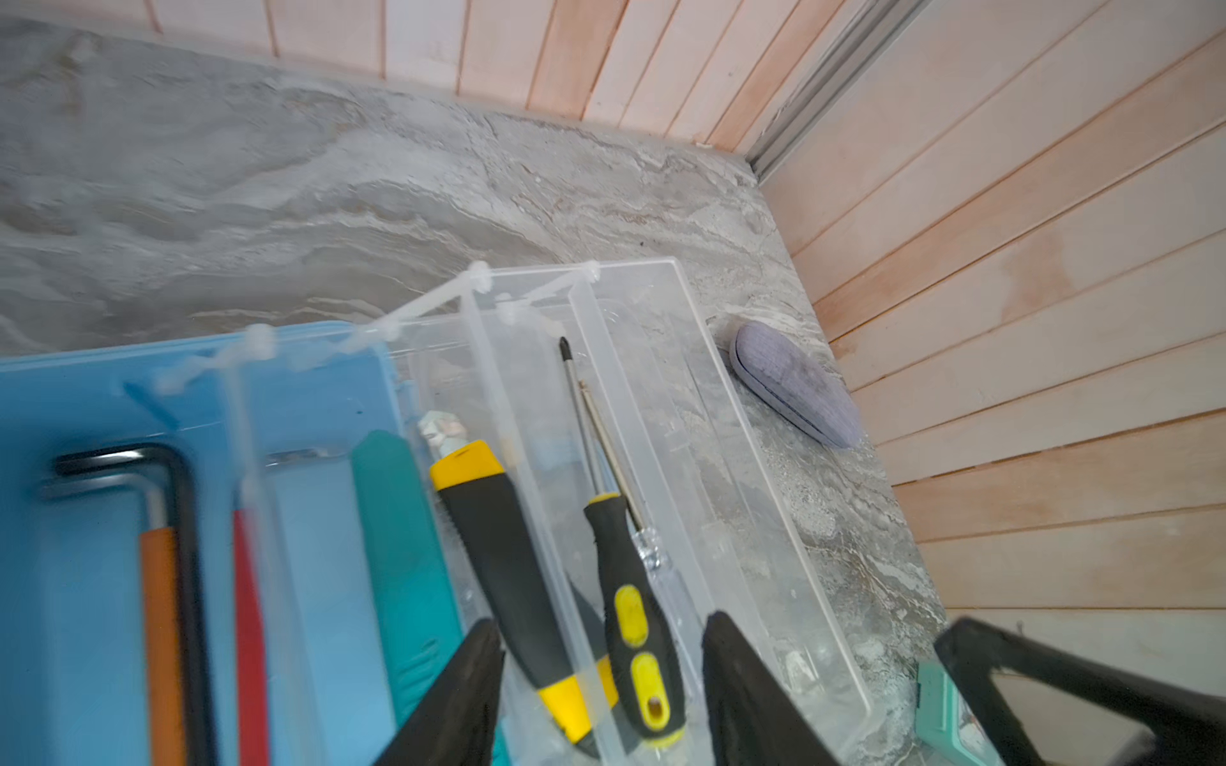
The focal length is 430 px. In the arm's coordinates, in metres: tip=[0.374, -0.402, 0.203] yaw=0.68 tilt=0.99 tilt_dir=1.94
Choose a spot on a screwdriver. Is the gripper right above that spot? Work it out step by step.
Screwdriver: at (644, 666)
Spot straight below the gripper: (455, 631)
Offset right in the image ≈ 0.046 m
Offset up in the image ≈ -0.010 m
Image right, in the arm's axes = (cos(yaw), sin(yaw)) = (cos(0.68), sin(0.68)) = (0.778, 0.629)
Image up, in the arm's axes = (-sin(yaw), cos(yaw)) = (-0.629, 0.778)
Move = offset right * image right + offset up * image up = 0.046 * (0.778, 0.629) + (-0.010) * (-0.629, 0.778) = (0.042, 0.021) m
Goal = tip + move = (0.374, -0.402) + (0.042, 0.021) = (0.416, -0.381) m
Distance to move = sqrt(0.042^2 + 0.021^2) = 0.047 m
Lined up (within 0.02 m)? 0.047 >= 0.02, so no
